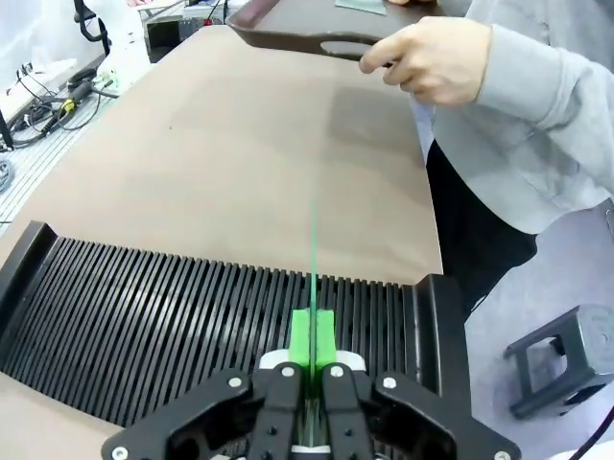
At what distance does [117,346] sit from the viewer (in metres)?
0.267

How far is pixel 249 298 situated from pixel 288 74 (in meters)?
0.534

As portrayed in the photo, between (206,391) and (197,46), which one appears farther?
(197,46)

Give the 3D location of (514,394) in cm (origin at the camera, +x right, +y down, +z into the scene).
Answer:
(81.5, 60.7, 107.2)

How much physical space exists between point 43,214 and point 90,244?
14.9 centimetres

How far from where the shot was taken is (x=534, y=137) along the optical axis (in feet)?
1.157

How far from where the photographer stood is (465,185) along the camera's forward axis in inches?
19.27

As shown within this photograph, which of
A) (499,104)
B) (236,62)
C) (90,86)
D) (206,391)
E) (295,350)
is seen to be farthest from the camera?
(90,86)

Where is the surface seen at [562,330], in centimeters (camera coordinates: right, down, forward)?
(86.4, 30.6, 89.8)

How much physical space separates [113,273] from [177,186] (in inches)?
6.25

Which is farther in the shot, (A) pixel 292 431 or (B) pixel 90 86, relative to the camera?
(B) pixel 90 86

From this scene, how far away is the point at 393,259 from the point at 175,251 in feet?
0.794

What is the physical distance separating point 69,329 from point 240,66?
0.639 metres

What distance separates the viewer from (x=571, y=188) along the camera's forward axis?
0.352 metres

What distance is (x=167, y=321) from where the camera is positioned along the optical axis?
0.945 ft

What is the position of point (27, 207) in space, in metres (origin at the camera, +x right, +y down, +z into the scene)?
(-0.424, -0.048, 0.397)

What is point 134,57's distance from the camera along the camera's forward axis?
841mm

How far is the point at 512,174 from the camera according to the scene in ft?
1.315

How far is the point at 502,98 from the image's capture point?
9.91 inches

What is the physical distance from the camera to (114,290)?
1.000 ft

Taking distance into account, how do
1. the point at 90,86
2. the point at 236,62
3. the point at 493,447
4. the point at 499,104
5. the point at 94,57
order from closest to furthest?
the point at 493,447 < the point at 499,104 < the point at 236,62 < the point at 90,86 < the point at 94,57

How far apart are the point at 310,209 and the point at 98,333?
0.274m

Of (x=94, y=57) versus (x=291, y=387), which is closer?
(x=291, y=387)
